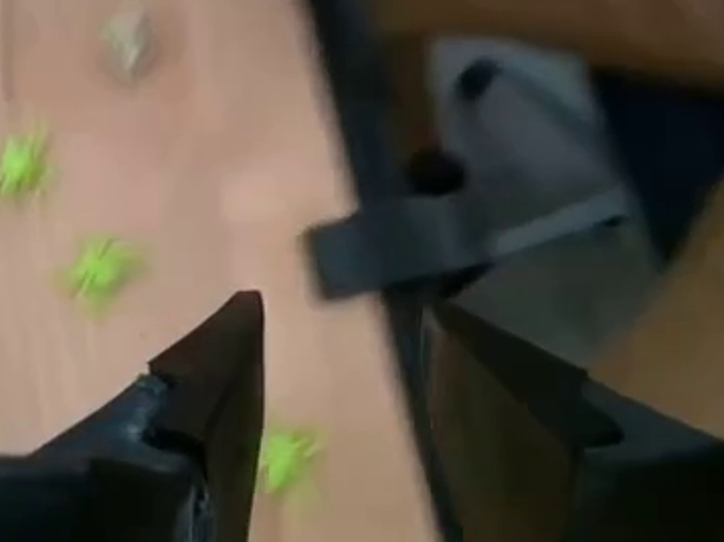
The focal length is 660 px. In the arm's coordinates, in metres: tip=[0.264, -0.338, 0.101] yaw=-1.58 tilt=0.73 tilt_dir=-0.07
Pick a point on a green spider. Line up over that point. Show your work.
Green spider: at (286, 458)
Going straight down, the gripper lands at: (289, 399)
Offset right in the picture ≈ -0.001 m
Offset up in the picture ≈ -0.017 m
Picture right, in the arm's axes = (cos(yaw), sin(yaw)) = (cos(-1.58), sin(-1.58)) = (-0.009, -1.000)
Picture up, in the arm's axes = (-sin(yaw), cos(yaw)) = (1.000, -0.009)
Move = offset right × picture right + offset up × picture up = -0.001 × (-0.009, -1.000) + (-0.017) × (1.000, -0.009) = (-0.017, 0.001) m
Target = tip + move = (0.264, -0.338) + (-0.017, 0.001) = (0.247, -0.337) m
Length of the move = √((-0.017)² + 0.001²) = 0.017 m
Lined up already (within 0.02 m)? 0.017 < 0.02, so yes
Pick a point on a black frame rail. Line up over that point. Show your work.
Black frame rail: at (356, 92)
Going straight down, the gripper lands at: (289, 399)
Offset right in the picture ≈ 0.026 m
Offset up in the picture ≈ 0.110 m
Picture right, in the arm's axes = (cos(yaw), sin(yaw)) = (cos(-1.58), sin(-1.58)) = (-0.009, -1.000)
Picture up, in the arm's axes = (-sin(yaw), cos(yaw)) = (1.000, -0.009)
Move = offset right × picture right + offset up × picture up = 0.026 × (-0.009, -1.000) + 0.110 × (1.000, -0.009) = (0.110, -0.027) m
Target = tip + move = (0.264, -0.338) + (0.110, -0.027) = (0.374, -0.365) m
Length of the move = √(0.110² + (-0.027)²) = 0.113 m
Lined up already (within 0.02 m)? 0.113 ≥ 0.02, so no
